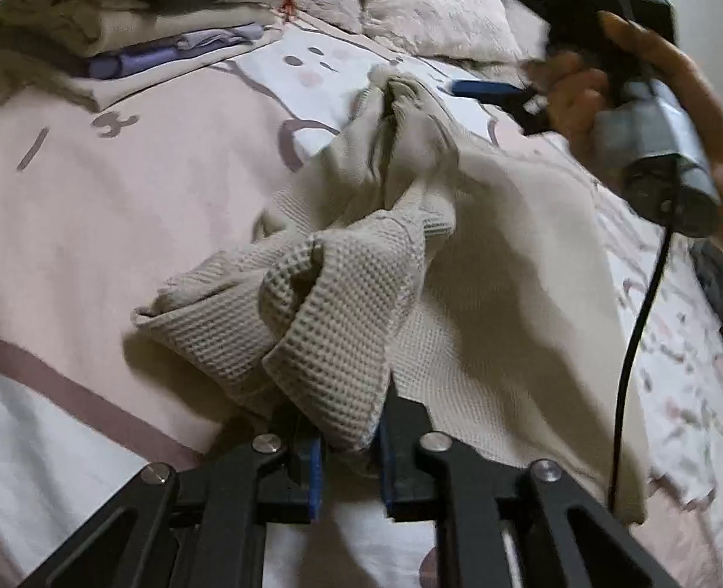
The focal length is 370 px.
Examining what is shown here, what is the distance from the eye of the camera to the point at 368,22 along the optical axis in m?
0.54

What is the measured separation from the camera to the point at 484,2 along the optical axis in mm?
557

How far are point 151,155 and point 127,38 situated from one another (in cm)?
12.1

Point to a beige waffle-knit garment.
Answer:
(503, 253)

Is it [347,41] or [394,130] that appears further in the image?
[347,41]

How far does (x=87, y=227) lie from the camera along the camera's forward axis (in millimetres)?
124

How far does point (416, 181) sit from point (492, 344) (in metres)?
0.10

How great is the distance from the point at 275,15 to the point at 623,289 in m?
0.52

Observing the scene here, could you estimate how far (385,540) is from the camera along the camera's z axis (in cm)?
10.9

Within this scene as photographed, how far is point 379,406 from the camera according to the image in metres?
0.10

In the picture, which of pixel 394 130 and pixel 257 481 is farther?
pixel 394 130

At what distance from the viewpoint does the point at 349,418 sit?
0.288 feet

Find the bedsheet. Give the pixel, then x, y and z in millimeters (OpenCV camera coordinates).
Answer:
(52, 182), at (-152, -54, 126)

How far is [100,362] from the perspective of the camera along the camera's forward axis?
100 mm

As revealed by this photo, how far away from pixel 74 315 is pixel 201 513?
9.0 cm

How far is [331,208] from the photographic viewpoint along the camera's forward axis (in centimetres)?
18.2

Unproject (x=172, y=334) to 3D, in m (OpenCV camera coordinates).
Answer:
(-0.057, 0.013, 0.100)

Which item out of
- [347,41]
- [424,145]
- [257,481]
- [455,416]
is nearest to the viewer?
[257,481]

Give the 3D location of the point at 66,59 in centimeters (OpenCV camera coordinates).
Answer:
(-21.6, -17.1, 15.8)
